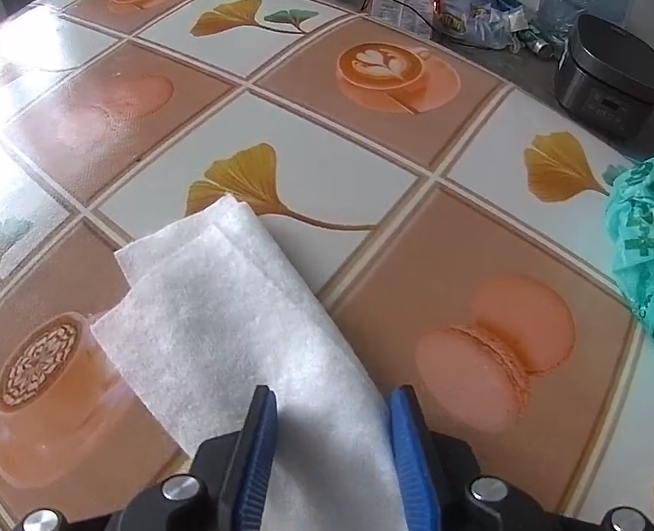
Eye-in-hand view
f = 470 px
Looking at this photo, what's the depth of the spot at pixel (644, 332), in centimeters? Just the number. 14.4
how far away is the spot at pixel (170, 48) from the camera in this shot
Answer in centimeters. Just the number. 23.1
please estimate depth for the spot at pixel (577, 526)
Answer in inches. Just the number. 2.6
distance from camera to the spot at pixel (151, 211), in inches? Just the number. 6.6
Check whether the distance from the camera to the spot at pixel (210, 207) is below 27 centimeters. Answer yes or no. yes
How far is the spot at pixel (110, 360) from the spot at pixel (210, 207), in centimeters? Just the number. 6.4
